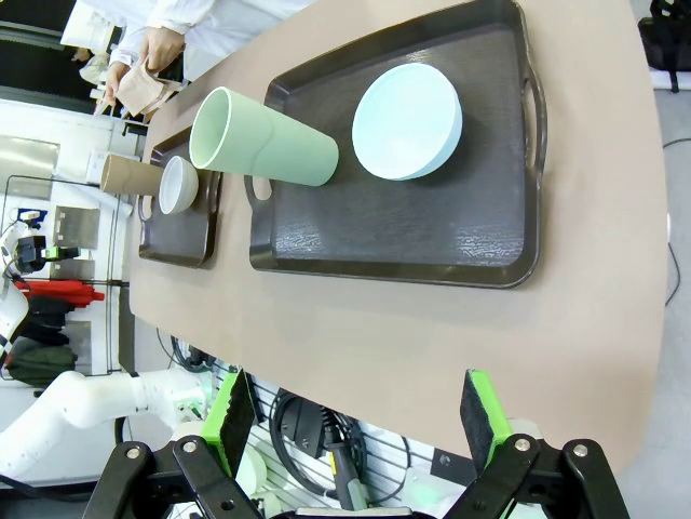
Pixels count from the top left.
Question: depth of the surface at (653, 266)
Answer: 9.5 inches or so.

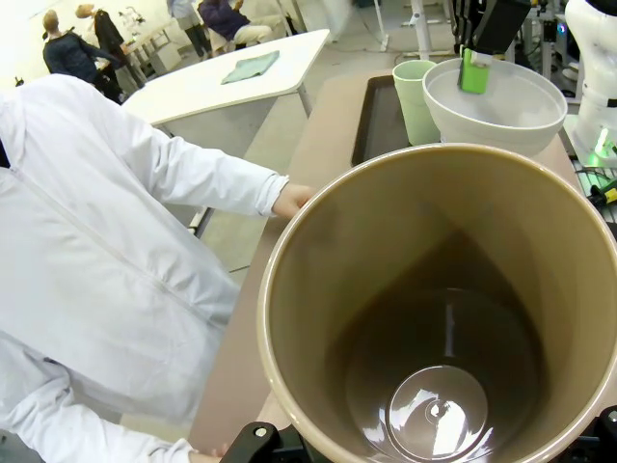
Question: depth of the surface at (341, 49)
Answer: 138.2 inches or so.

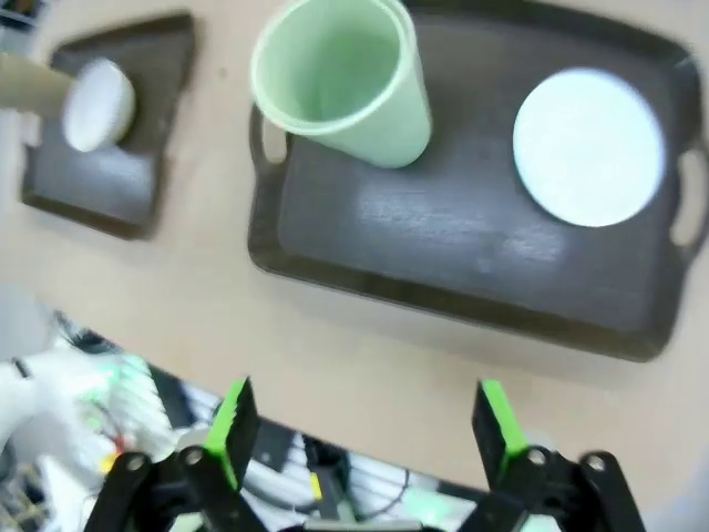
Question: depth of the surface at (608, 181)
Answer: 9.6 inches or so.

